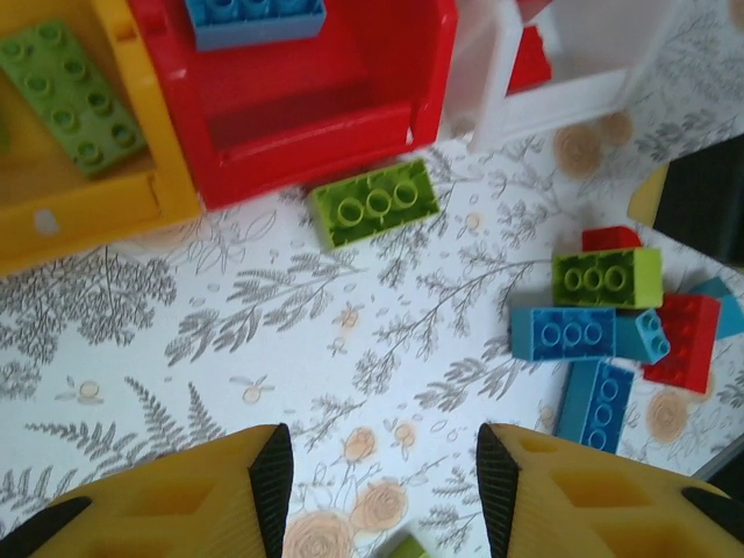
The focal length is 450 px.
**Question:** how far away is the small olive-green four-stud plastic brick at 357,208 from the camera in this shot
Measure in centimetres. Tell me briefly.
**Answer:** About 23cm from the camera.

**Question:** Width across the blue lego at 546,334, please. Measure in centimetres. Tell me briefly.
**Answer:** 3cm wide.

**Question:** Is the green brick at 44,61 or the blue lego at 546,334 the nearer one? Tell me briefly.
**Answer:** the green brick

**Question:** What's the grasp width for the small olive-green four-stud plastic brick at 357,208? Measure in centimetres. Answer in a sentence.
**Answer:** It measures about 3cm.

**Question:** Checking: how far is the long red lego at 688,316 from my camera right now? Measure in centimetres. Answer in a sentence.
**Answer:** Its depth is about 30cm.

